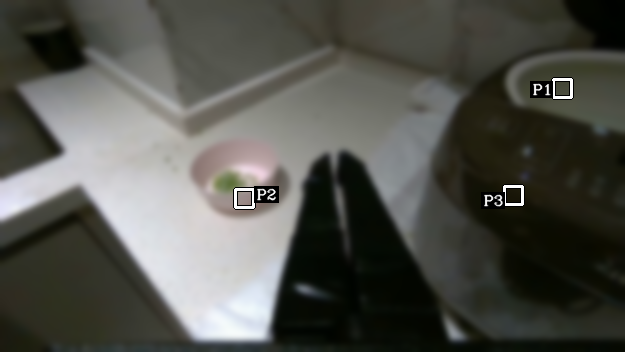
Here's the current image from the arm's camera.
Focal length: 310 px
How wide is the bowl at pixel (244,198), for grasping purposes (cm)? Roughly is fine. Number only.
12

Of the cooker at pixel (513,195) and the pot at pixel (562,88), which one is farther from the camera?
pot

